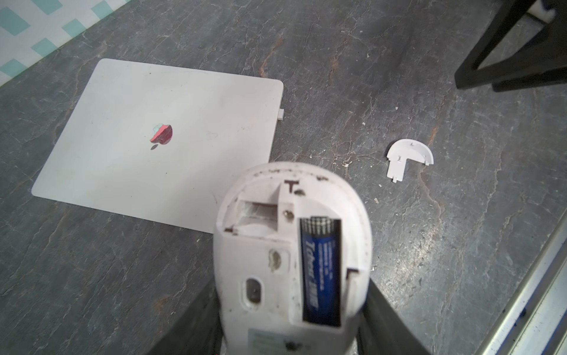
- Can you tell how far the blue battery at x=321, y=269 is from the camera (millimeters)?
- 69 mm
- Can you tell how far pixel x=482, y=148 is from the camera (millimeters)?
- 256 mm
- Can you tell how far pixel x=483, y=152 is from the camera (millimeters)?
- 254 mm
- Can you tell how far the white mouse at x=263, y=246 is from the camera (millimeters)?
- 69 mm
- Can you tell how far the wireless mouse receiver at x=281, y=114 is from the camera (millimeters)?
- 279 mm
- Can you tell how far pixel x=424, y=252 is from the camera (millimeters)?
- 225 mm
